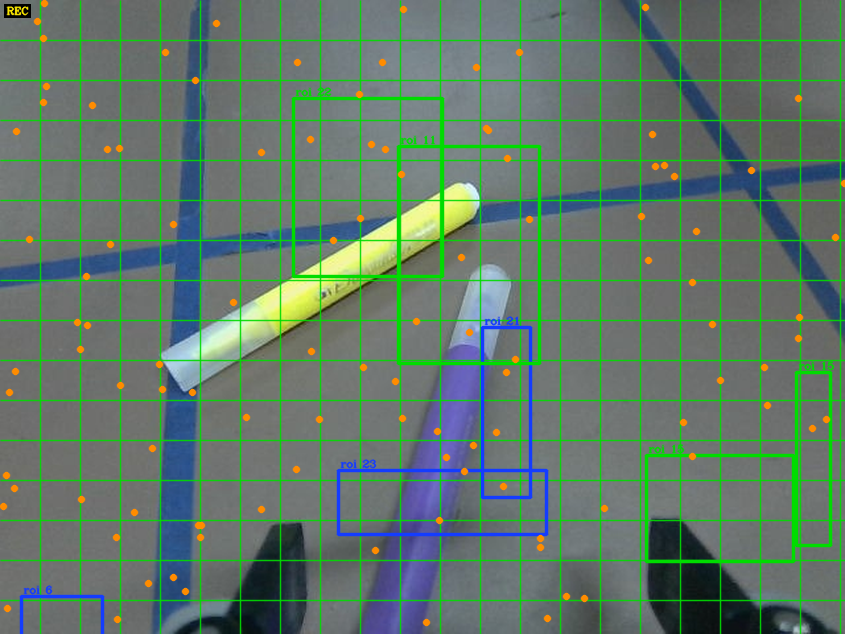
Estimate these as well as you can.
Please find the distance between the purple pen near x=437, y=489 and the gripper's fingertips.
22 mm.
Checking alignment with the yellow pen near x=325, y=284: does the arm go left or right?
Left.
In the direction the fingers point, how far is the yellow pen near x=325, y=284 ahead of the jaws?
61 mm.
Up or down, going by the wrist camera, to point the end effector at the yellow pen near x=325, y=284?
Up.
